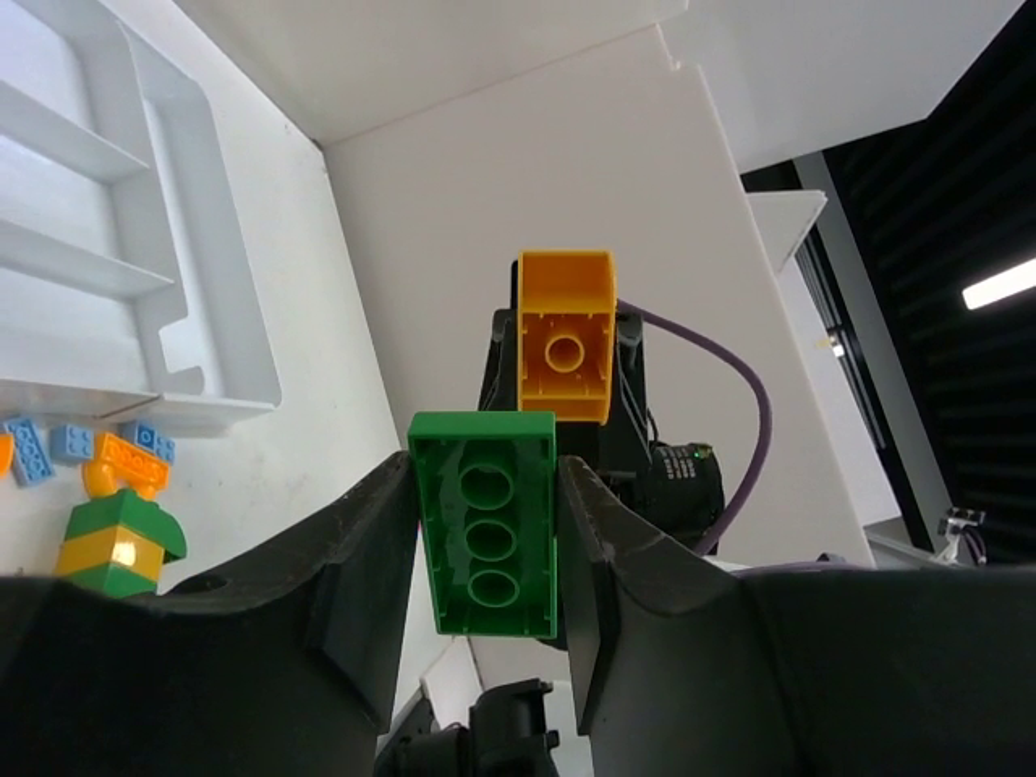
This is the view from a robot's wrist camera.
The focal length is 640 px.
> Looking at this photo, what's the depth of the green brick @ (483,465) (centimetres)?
14.0 cm
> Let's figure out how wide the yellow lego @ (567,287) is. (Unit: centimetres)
3.2 cm
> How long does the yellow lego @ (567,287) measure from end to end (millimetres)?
58 mm
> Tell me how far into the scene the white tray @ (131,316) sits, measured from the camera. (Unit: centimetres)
39.0 cm
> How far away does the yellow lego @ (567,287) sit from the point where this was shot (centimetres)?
21.4 cm
